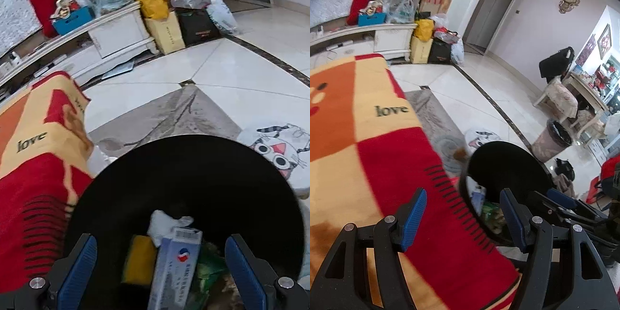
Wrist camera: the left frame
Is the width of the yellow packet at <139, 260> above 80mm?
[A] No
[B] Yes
A
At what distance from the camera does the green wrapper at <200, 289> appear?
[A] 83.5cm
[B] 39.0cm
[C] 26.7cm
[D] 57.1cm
C
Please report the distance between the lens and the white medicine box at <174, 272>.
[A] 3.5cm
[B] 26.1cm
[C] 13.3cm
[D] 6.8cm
B
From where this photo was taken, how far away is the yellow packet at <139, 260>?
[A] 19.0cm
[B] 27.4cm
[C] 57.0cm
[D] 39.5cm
B
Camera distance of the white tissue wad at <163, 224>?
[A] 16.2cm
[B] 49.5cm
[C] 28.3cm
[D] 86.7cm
C
